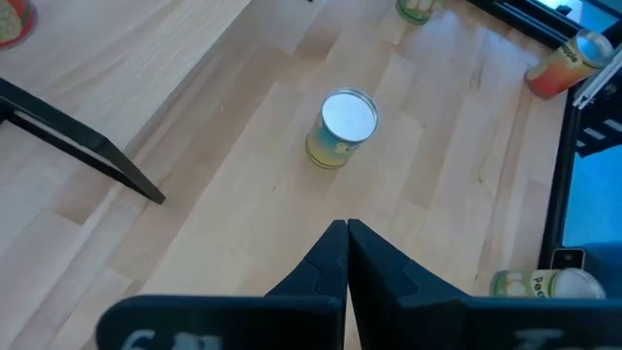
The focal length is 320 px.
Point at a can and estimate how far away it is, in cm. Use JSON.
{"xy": [346, 121], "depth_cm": 35.8}
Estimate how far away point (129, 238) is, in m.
0.359
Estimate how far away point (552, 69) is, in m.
0.524
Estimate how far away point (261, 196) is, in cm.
40.6
